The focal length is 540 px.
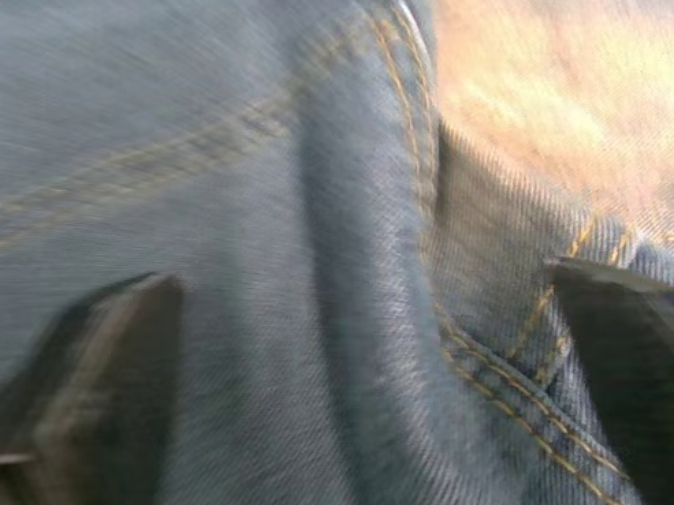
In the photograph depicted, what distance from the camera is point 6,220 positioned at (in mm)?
112

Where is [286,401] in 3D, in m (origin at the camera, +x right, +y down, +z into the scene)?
(-0.010, 0.029, 0.104)

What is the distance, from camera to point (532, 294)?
0.11 metres

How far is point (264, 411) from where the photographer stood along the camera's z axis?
0.10 meters

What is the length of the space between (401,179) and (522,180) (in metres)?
0.03

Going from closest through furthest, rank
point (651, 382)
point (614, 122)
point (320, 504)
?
point (651, 382) < point (320, 504) < point (614, 122)

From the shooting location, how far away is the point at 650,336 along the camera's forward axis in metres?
0.07

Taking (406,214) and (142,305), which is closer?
(142,305)

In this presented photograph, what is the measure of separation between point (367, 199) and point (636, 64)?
97 mm

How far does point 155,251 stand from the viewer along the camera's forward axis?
0.11m

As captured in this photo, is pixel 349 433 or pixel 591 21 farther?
pixel 591 21

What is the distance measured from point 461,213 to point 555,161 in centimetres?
3.1

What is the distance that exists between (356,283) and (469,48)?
7.3 centimetres

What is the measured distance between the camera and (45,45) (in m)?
0.13

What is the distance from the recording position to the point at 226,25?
5.17 inches

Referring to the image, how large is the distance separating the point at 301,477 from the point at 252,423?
1.3cm

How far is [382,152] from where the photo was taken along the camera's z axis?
11.6cm

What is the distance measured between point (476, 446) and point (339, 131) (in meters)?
0.07

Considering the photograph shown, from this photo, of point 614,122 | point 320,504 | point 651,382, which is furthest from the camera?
point 614,122

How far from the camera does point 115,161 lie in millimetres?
119

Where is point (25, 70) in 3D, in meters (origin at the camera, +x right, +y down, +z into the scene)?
(-0.073, -0.043, 0.124)

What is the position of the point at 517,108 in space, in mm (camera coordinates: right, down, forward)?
(44, -35, 131)
